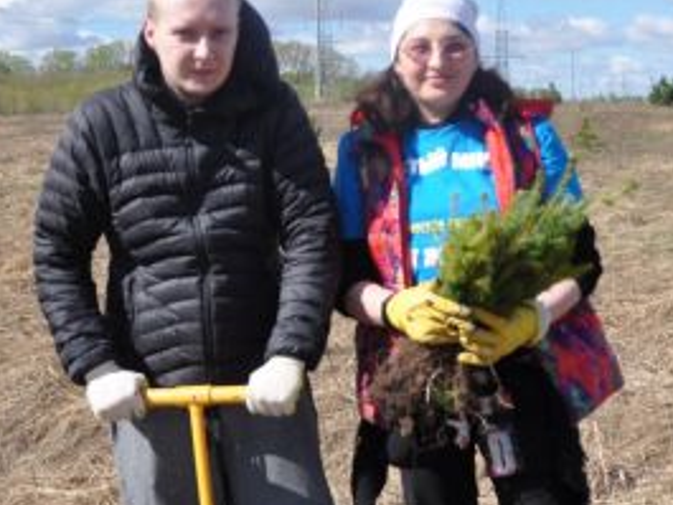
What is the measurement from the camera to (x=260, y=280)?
11.6 ft

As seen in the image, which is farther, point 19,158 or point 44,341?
point 19,158

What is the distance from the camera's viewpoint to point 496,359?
131 inches

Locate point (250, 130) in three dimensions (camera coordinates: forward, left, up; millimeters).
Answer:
(3480, 199, 282)

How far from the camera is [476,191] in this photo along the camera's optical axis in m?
3.42

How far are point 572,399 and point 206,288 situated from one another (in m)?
0.88

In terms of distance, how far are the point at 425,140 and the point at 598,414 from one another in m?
4.21

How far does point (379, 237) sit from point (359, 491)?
2.14 feet

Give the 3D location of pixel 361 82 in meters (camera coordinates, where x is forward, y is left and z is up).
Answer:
(3.59, -0.06, 0.41)

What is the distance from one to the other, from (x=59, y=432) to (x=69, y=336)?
4.17 m

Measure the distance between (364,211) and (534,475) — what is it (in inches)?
28.6

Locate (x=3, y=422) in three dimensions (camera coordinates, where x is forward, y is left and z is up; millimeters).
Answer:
(7758, 1694, -867)

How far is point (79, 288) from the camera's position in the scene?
11.6ft

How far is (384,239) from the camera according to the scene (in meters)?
3.49

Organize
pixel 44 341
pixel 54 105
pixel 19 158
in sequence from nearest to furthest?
pixel 44 341 < pixel 19 158 < pixel 54 105

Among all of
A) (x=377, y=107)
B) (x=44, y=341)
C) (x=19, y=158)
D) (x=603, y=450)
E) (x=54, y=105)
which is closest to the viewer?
(x=377, y=107)

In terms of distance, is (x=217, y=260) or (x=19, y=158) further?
(x=19, y=158)

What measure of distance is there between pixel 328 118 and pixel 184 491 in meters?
32.4

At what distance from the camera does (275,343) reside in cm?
340

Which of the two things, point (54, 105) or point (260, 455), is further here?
point (54, 105)

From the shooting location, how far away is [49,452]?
288 inches

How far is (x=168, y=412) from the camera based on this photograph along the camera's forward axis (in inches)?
142

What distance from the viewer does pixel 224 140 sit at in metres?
3.48
